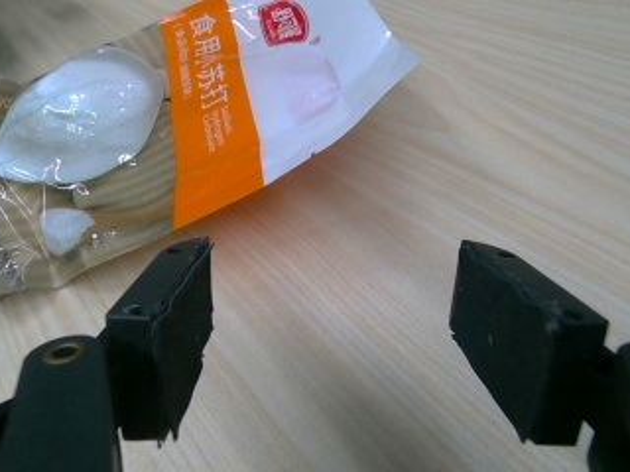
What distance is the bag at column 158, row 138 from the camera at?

179mm.

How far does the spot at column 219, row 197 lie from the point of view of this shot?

150mm.

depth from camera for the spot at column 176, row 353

74mm.

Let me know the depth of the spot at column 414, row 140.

187mm.

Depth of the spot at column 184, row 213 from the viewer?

151mm.

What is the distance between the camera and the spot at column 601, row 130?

177mm.

